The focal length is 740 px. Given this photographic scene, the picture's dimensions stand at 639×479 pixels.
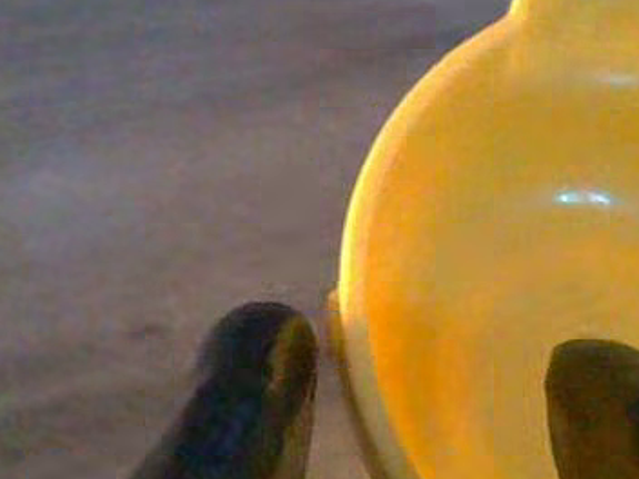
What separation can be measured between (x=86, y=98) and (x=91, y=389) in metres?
0.079

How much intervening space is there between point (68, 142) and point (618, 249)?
0.130m

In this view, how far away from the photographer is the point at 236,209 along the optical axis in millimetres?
172

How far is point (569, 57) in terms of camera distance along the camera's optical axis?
5.95 inches

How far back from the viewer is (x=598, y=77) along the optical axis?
0.507 feet

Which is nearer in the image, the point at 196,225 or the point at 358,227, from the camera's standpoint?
the point at 358,227

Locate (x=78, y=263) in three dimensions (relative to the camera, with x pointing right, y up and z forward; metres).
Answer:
(-0.051, -0.005, 0.161)

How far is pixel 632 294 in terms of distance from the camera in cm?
15.9

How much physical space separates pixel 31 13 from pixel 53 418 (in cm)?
11.5

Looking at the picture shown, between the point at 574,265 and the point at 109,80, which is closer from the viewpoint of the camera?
the point at 574,265

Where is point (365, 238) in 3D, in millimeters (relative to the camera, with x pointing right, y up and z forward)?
(7, 0, 110)

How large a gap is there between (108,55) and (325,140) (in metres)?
0.062

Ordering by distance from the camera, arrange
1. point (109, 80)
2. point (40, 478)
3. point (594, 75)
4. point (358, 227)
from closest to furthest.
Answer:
point (358, 227) → point (40, 478) → point (594, 75) → point (109, 80)

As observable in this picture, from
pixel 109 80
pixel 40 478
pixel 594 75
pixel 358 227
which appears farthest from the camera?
pixel 109 80

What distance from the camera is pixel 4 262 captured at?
0.159 meters

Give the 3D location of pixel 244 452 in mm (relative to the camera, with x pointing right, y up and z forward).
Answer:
(-7, -20, 67)

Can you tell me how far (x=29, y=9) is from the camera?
0.204 m

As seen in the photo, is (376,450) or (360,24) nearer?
(376,450)

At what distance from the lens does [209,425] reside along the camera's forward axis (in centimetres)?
7.0

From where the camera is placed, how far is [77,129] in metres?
0.183

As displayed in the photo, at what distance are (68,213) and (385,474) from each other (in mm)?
107

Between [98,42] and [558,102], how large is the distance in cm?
11.8

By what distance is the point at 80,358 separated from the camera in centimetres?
14.7
